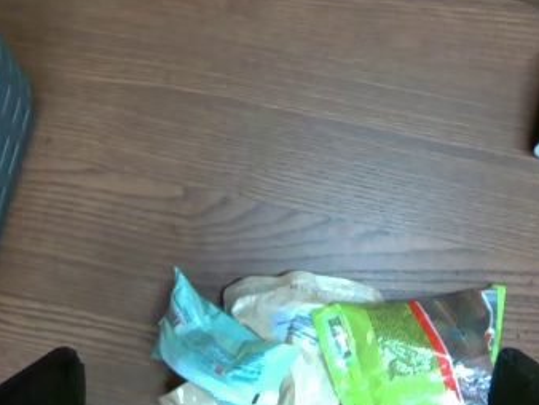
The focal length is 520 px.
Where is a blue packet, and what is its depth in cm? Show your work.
Pixel: (236, 365)
Edges: (161, 319), (277, 395)
Span in the image = √((277 − 161)² + (395 − 319)²) = 139 px
True span ≈ 10.3 cm
Depth = focal length × true span / span in the image = 520 × 10.3 / 139 = 38.5 cm
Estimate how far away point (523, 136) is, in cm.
49.1
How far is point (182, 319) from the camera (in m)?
0.388
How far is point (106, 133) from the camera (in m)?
0.466
